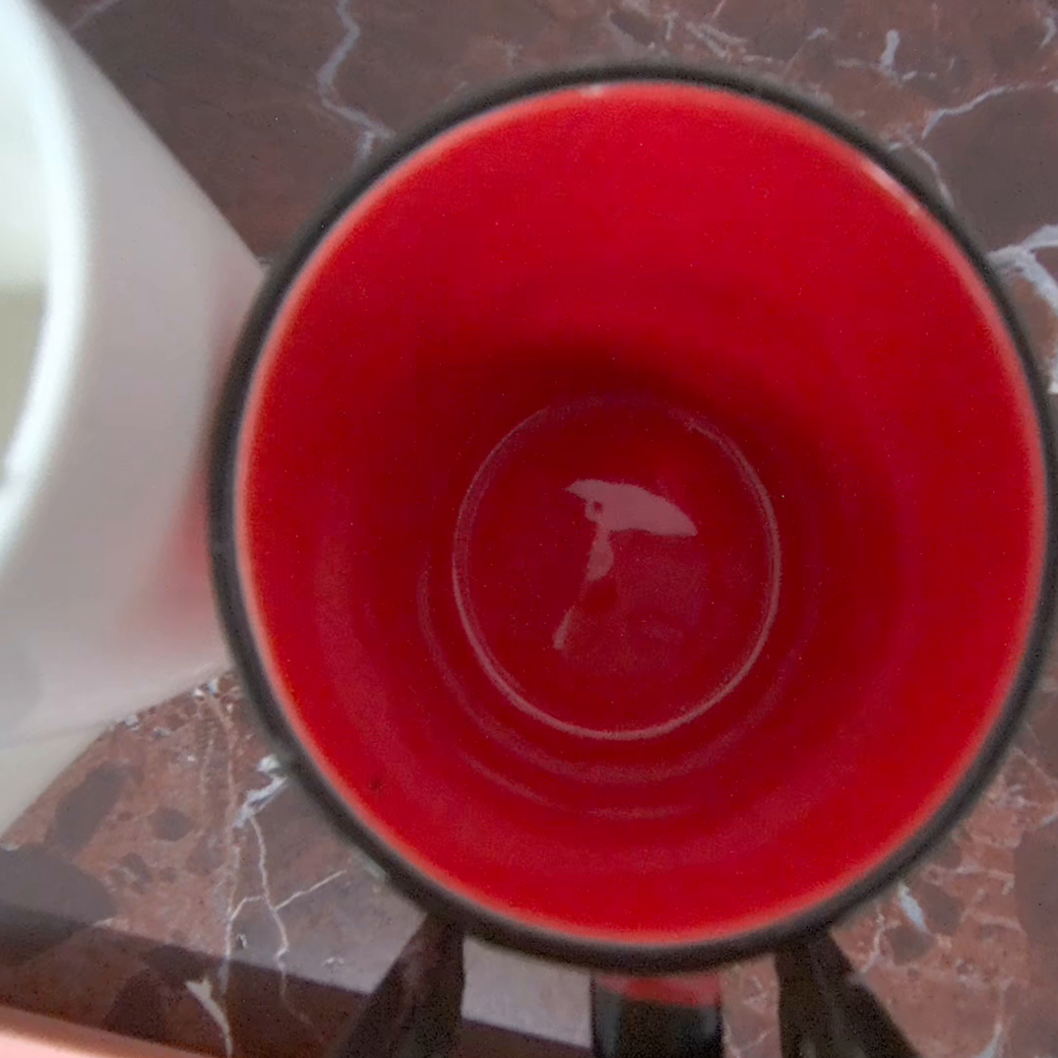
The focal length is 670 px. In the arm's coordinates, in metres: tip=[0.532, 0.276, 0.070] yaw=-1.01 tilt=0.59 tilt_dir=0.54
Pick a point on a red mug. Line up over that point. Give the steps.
Red mug: at (633, 463)
Going straight down, the gripper lands at: (601, 838)
Gap right in the image ≈ 0.007 m
Gap up in the image ≈ 0.076 m
Image right, in the arm's axes = (cos(yaw), sin(yaw)) = (cos(-1.01), sin(-1.01)) = (0.532, -0.847)
Image up, in the arm's axes = (-sin(yaw), cos(yaw)) = (0.847, 0.532)
Move = gap right · image right + gap up · image up = 0.007 · (0.532, -0.847) + 0.076 · (0.847, 0.532) = (0.068, 0.035) m
New position = tip + move = (0.532, 0.276) + (0.068, 0.035) = (0.600, 0.311) m
Distance to move = √(0.068² + 0.035²) = 0.076 m
Lined up before the move (within 0.02 m)? 0.076 ≥ 0.02, so no
